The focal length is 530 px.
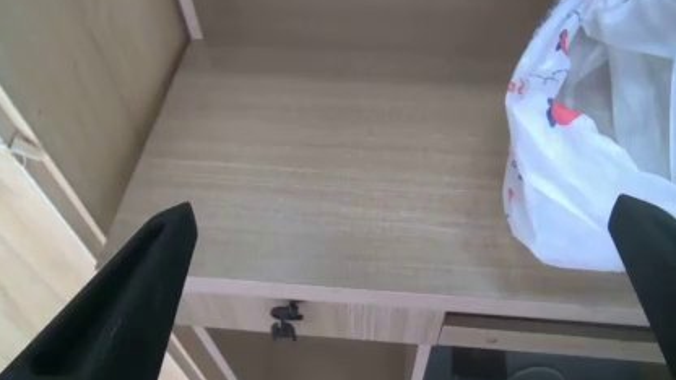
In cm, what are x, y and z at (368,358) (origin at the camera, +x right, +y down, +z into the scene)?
(5.5, 31.4, 98.5)

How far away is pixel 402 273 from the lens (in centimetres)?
44.8

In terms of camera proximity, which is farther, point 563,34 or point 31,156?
point 563,34

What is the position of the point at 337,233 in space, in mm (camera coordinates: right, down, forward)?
(-1, 39, 476)

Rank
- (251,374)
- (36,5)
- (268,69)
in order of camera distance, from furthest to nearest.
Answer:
(251,374)
(268,69)
(36,5)

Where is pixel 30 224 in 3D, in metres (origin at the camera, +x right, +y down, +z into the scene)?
(-0.276, 0.032, 0.490)

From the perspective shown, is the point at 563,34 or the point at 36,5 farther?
the point at 563,34

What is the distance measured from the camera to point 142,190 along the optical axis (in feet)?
1.671

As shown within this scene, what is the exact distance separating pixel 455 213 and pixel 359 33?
10.94 inches

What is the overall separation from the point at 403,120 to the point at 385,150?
0.046 metres

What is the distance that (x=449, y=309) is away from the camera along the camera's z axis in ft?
1.455

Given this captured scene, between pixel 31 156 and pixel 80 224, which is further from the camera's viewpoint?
pixel 80 224

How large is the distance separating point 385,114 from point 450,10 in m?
0.202

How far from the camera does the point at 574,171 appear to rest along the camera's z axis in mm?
390

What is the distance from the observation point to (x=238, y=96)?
1.933 feet

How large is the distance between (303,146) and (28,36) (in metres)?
0.242

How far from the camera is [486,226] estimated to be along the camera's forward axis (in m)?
0.478

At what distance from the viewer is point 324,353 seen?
993 millimetres

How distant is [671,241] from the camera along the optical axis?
0.349ft

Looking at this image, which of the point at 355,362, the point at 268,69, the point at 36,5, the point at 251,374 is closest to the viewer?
the point at 36,5

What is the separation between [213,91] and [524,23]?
37.4cm

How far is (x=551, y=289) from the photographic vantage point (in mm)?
435

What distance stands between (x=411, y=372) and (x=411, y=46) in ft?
1.340
